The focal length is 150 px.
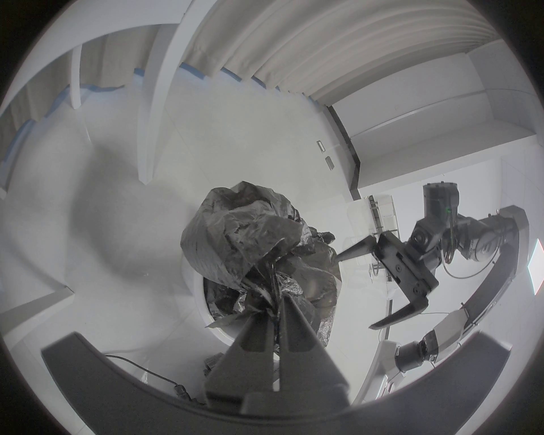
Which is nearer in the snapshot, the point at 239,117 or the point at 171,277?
the point at 171,277

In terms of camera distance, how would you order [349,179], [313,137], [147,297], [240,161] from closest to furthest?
[147,297] < [240,161] < [313,137] < [349,179]

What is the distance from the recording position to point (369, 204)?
2.389 meters

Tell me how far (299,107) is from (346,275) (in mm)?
1474

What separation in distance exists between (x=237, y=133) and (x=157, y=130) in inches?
16.76

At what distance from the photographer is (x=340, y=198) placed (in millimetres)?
1224

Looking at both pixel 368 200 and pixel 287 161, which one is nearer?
pixel 287 161

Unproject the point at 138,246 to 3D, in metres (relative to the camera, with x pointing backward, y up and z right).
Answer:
(-0.262, -0.066, -0.309)

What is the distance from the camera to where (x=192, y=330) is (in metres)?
0.294

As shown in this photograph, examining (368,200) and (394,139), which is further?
(368,200)

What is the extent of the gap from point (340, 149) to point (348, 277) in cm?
159.5

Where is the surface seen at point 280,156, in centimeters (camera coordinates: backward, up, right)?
(-71.1, 31.3, 4.2)

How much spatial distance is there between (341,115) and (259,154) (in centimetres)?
234.0

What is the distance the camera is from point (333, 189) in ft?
3.778

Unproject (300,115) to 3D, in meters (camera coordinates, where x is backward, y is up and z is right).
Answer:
(-1.058, 0.855, 0.239)

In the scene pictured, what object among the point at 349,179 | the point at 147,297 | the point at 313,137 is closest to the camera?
the point at 147,297

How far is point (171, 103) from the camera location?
0.359 meters

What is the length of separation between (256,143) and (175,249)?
53.6cm

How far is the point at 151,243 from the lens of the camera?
285mm

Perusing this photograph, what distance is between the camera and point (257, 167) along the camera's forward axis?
586mm

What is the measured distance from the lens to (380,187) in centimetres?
130.9

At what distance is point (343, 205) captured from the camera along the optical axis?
48.82 inches

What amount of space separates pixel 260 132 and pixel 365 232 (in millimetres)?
1756
